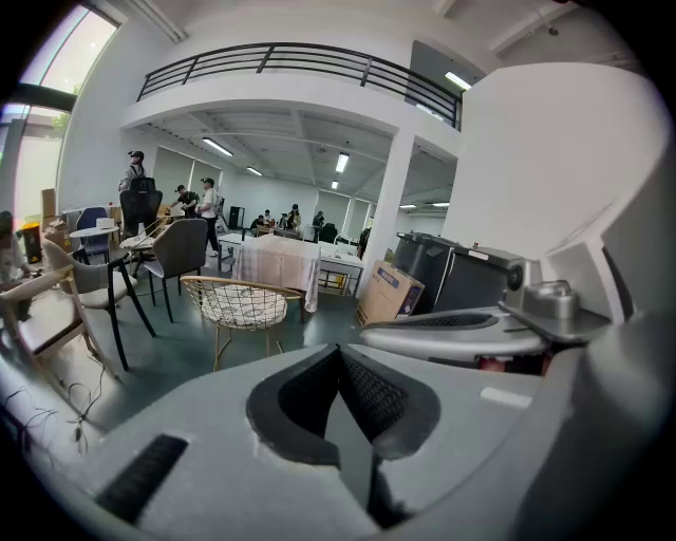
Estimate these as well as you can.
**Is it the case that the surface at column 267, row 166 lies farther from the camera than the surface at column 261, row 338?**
Yes

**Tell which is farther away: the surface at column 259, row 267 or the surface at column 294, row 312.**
surface at column 294, row 312

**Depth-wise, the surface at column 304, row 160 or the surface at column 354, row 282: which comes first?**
surface at column 354, row 282

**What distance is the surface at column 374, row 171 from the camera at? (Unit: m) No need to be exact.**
4.0

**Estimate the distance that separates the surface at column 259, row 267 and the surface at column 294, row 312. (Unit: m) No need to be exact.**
0.6

